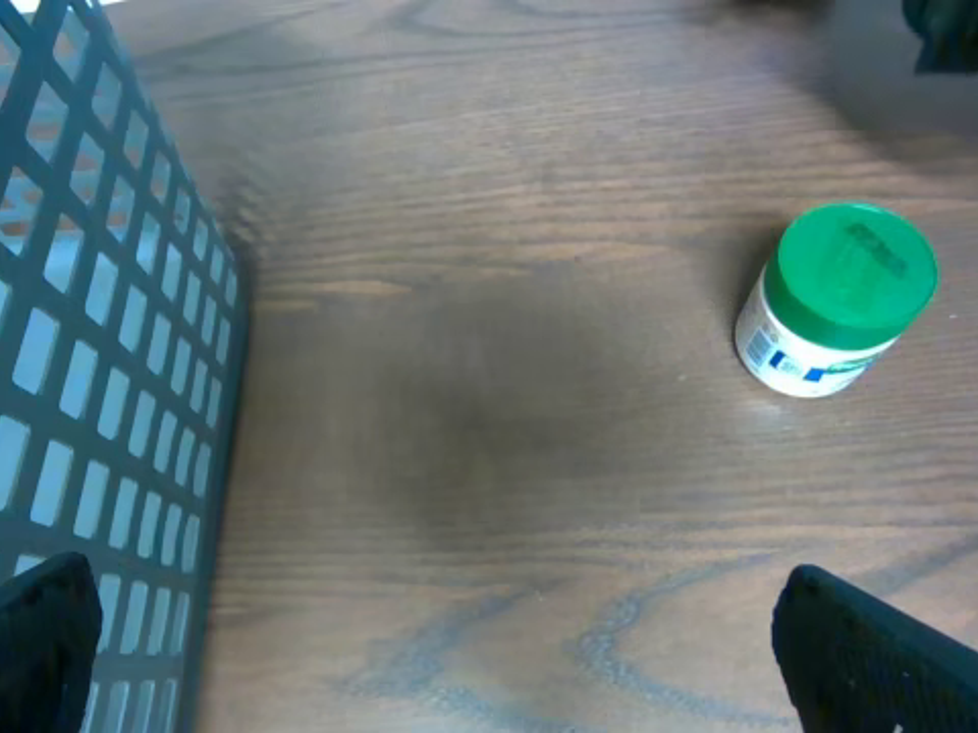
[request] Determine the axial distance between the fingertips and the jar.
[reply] 8.0 in
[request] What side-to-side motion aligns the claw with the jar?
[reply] right by 6.8 in
